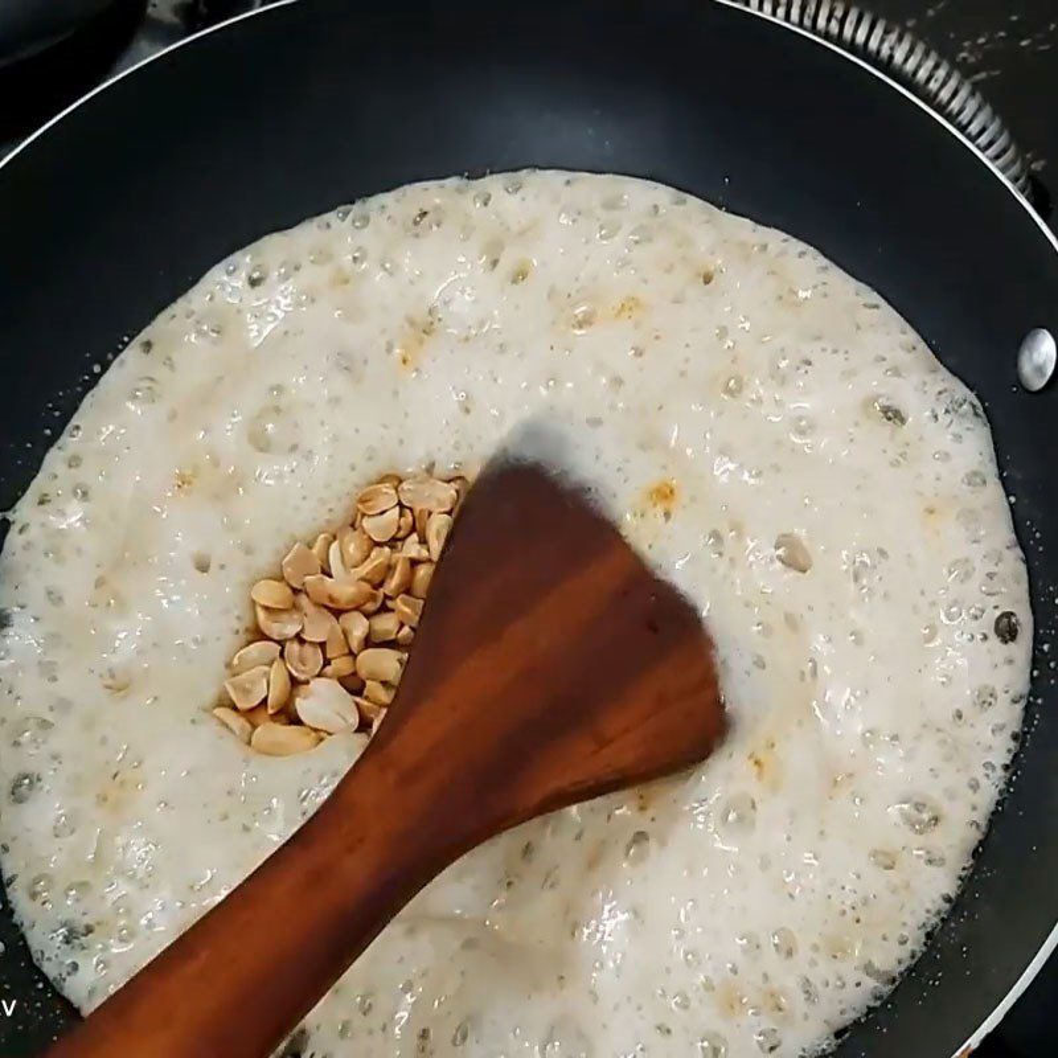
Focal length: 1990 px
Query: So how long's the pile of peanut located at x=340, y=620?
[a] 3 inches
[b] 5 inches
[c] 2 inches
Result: [a] 3 inches
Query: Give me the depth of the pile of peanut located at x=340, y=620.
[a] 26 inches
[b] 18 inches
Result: [b] 18 inches
